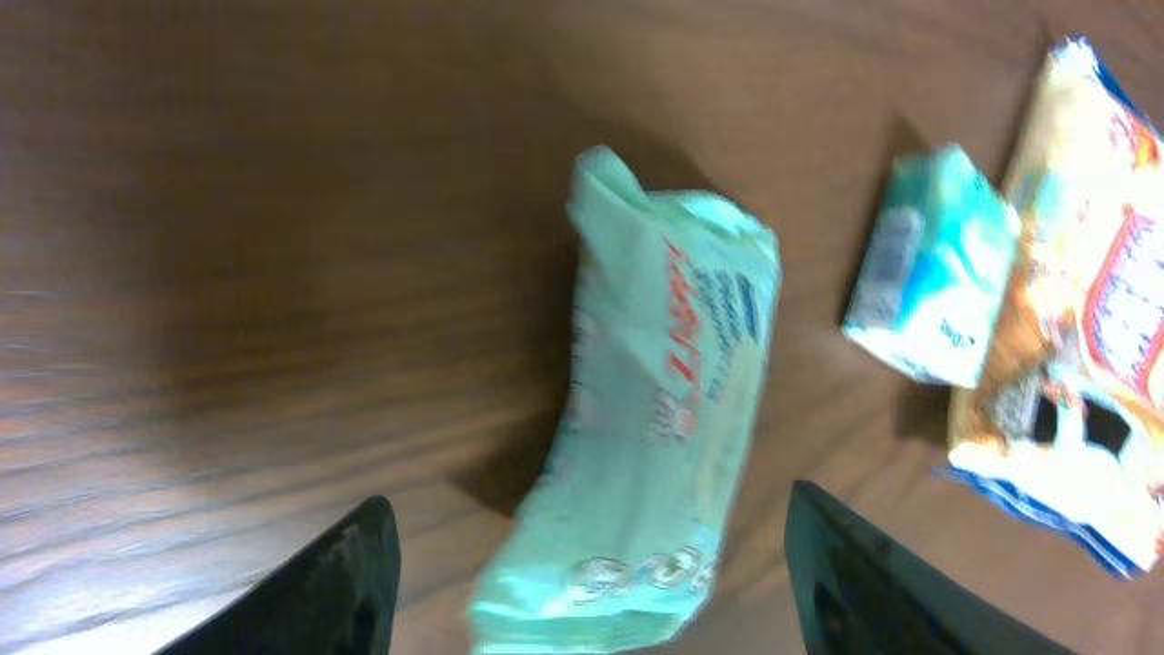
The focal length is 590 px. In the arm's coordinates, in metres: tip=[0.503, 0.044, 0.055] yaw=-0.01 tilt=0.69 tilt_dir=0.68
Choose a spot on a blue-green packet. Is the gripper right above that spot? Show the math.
Blue-green packet: pixel (943, 244)
Going straight down, the gripper lands at: (447, 464)
Error right in the picture ≈ 0.165 m
Error up in the picture ≈ 0.063 m
Picture right, in the arm's axes = (cos(yaw), sin(yaw)) = (cos(-0.01), sin(-0.01)) = (1.000, -0.010)
Picture up, in the arm's axes = (-sin(yaw), cos(yaw)) = (0.010, 1.000)
Move = error right · picture right + error up · picture up = 0.165 · (1.000, -0.010) + 0.063 · (0.010, 1.000) = (0.166, 0.061) m
Goal = tip + move = (0.503, 0.044) + (0.166, 0.061) = (0.669, 0.105) m
Length of the move = √(0.166² + 0.061²) = 0.177 m
Lined up (within 0.02 m)? 0.177 ≥ 0.02, so no
